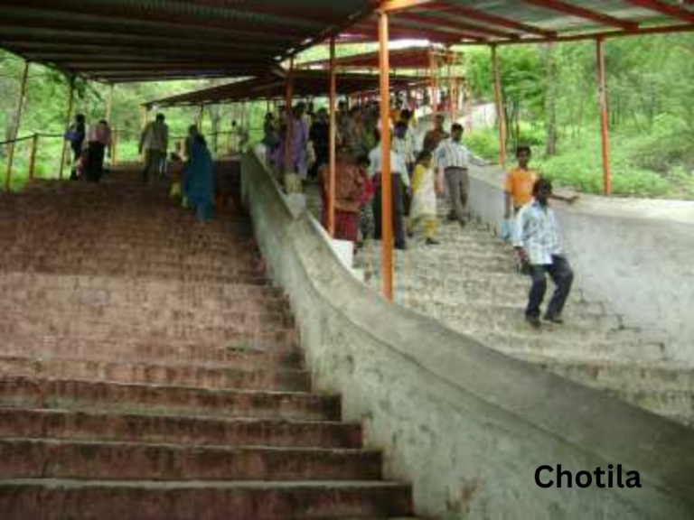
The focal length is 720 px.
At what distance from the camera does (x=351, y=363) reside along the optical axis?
4.73 m

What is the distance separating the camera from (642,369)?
20.1 feet

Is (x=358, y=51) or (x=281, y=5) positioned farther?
(x=358, y=51)

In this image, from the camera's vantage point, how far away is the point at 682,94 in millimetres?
14984

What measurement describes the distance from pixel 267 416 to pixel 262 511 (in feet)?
3.98

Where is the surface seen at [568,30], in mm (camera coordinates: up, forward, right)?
(2784, 8742, 2686)

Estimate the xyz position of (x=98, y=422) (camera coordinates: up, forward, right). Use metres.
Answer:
(-0.93, 4.14, -1.42)

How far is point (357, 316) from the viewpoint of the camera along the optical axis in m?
4.71

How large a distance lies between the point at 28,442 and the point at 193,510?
3.17 ft

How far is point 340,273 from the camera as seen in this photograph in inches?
217

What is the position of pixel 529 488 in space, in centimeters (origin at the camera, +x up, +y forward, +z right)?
(-96, 302, 77)

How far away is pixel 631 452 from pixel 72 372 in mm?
3789

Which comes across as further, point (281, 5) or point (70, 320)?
point (281, 5)

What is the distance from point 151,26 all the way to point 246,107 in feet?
73.5

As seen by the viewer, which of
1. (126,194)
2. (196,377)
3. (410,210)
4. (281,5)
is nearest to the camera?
(196,377)

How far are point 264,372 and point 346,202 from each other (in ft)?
12.2

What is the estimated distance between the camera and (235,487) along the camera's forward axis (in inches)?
140

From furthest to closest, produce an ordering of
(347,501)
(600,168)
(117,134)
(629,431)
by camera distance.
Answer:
(117,134)
(600,168)
(347,501)
(629,431)

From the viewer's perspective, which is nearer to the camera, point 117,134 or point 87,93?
point 87,93

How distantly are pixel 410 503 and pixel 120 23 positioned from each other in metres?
7.40

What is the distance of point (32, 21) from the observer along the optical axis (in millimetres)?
9414

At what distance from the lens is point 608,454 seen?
2.68 metres

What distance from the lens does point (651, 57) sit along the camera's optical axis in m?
14.3
